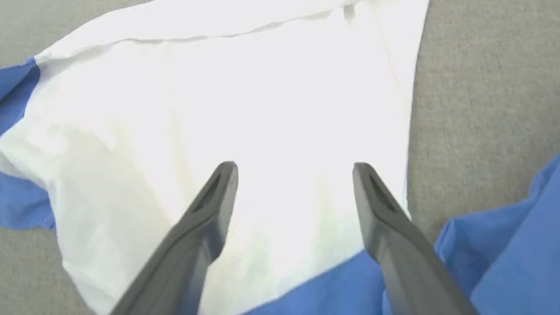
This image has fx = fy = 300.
- Depth to point 9,260, please.
- In camera coordinates, point 9,260 has a depth of 0.223 meters.
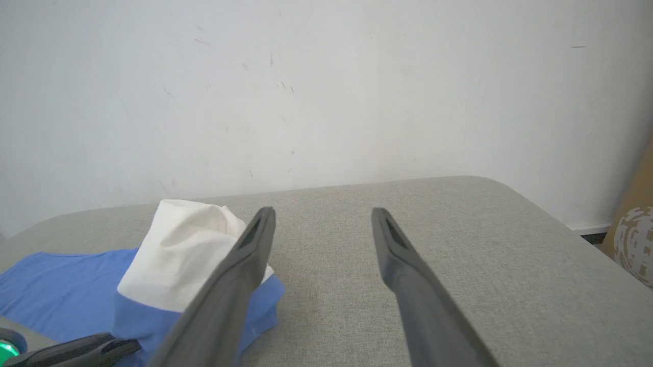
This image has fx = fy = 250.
- Depth to point 402,247, please.
- In camera coordinates, point 402,247 has a depth of 0.083 meters.
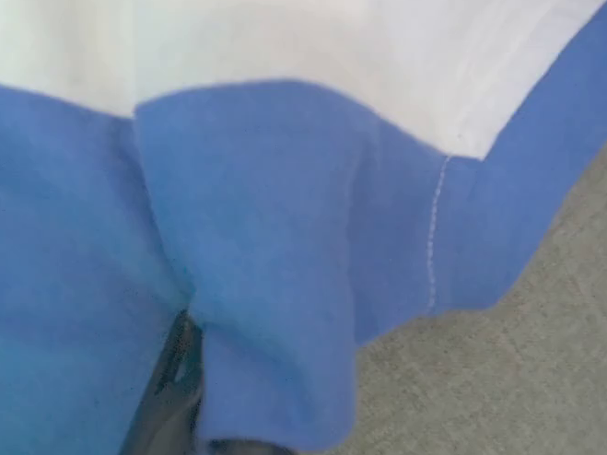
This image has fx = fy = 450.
- Depth to point 176,277, please.
- In camera coordinates, point 176,277 has a depth of 0.087 meters.
